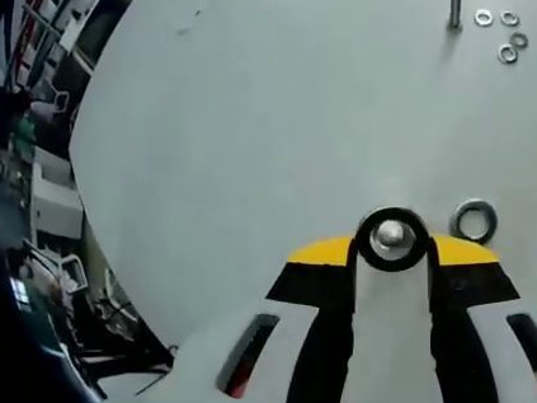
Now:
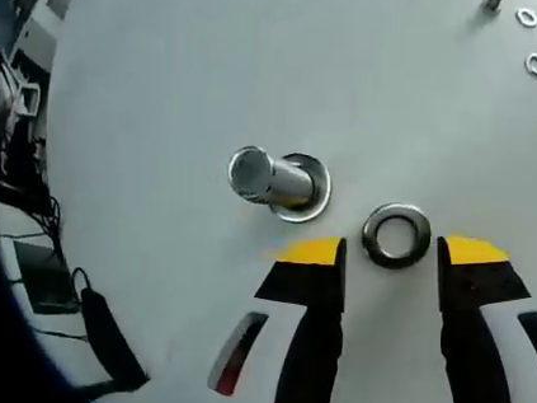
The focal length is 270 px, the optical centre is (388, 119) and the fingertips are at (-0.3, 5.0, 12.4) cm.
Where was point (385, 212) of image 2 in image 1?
[462, 208]
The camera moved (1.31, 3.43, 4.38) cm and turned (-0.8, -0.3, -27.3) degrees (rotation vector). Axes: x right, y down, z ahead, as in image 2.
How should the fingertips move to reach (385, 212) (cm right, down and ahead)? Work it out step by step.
Same point in image 1: (462, 208)
Lens distortion: too large to triangulate
Depth by eye ≈ 13.6 cm
Right of the camera ≈ -0.2 cm
Down from the camera ≈ 4.9 cm
Offset = (right, down, depth) - fingertips = (-0.2, 4.9, 13.6) - (-0.3, 5.0, 12.4) = (0.1, -0.1, 1.2) cm
Between the fingers? maybe
